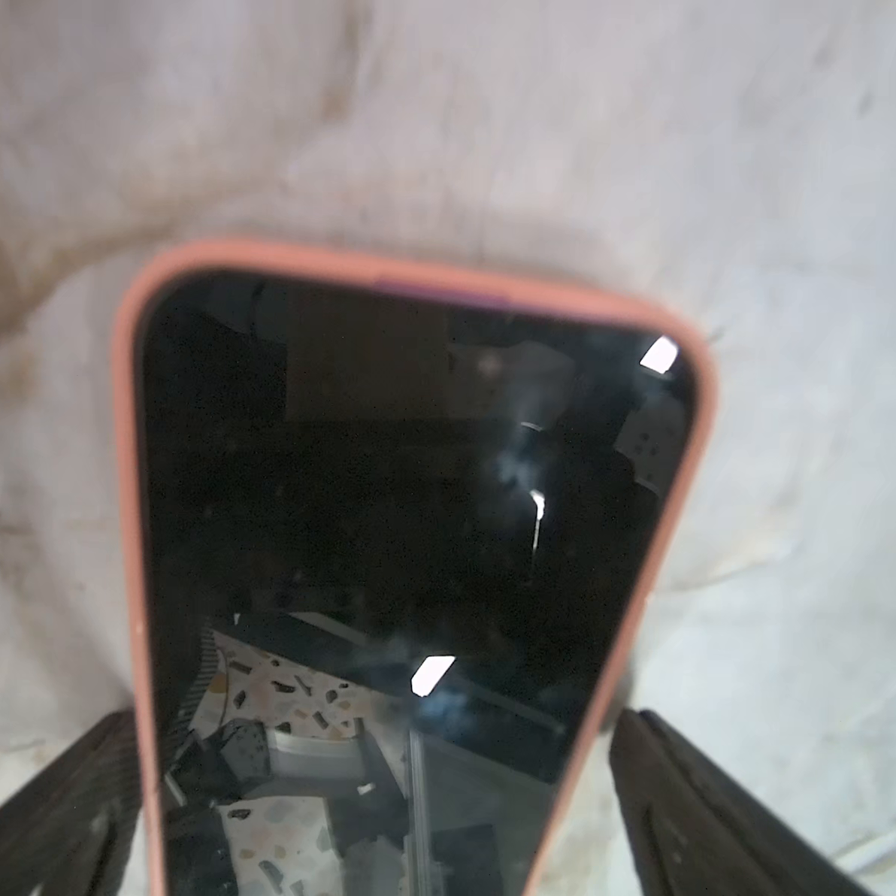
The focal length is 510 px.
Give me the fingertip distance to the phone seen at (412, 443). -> 0.056 meters.
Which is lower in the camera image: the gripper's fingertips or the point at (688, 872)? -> The point at (688, 872).
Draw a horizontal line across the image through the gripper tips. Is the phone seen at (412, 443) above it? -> Yes.
